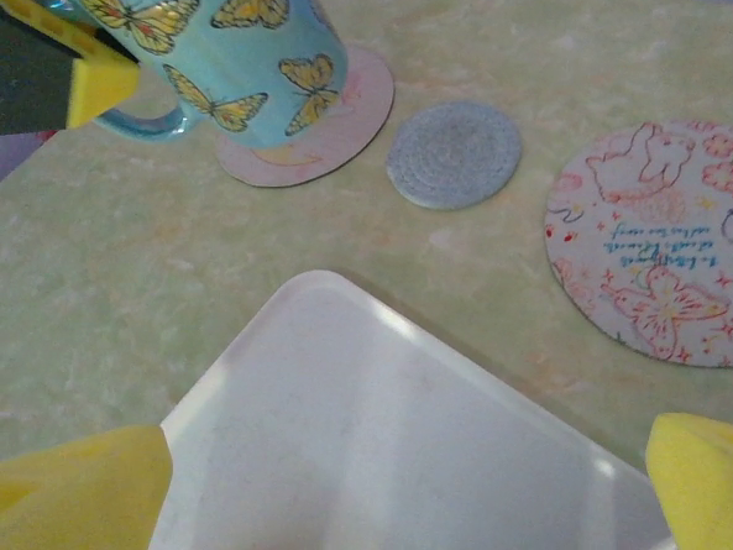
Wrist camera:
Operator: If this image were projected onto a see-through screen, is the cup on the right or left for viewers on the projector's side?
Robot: left
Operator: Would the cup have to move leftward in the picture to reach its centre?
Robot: no
